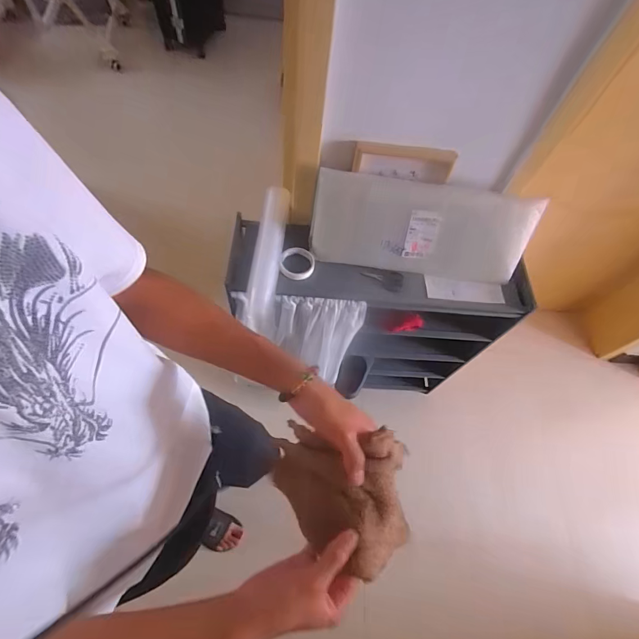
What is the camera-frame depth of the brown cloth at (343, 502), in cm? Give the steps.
Opposite edges: (370, 432), (370, 582)
True size across the view ≈ 18.4 cm
Size in pixels = 582 - 432 = 150 px
Focal length ≈ 370 px
Distance = focal length × true size / size in pixels = 370 × 18.4 / 150 = 45.4 cm
